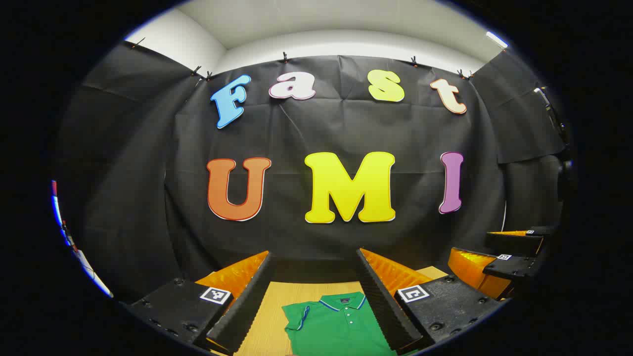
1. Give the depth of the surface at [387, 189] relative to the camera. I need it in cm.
Close to 54.4 cm.
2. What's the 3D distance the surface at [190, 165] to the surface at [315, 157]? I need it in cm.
Best guess: 54.5 cm.
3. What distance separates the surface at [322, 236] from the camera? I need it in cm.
Close to 53.3 cm.
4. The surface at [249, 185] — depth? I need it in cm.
54.9 cm or so.
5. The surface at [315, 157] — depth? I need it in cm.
55.2 cm or so.
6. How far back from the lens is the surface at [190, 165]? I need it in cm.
Roughly 52.8 cm.
